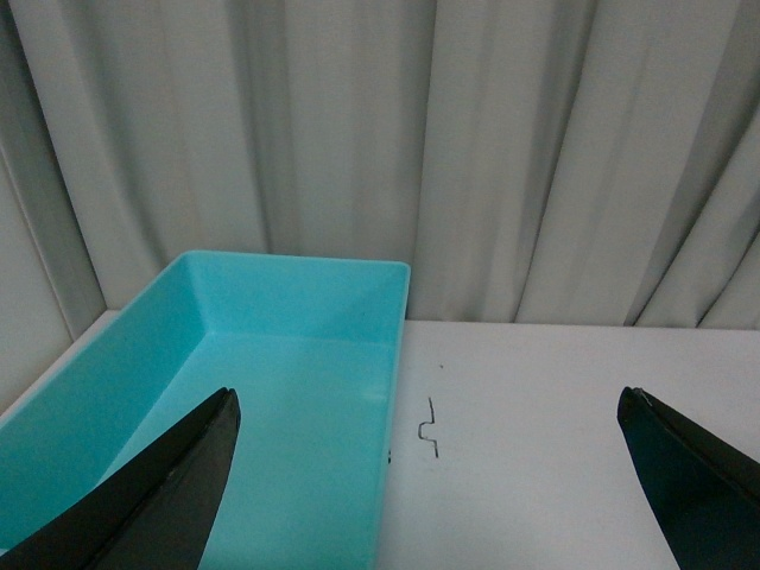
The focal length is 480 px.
### L/R offset to the turquoise plastic bin near x=299, y=333 from the tips?
9.8 centimeters to the left

### Distance from the jaw tips to the turquoise plastic bin near x=299, y=333 along the approach axis?
36.3 centimeters

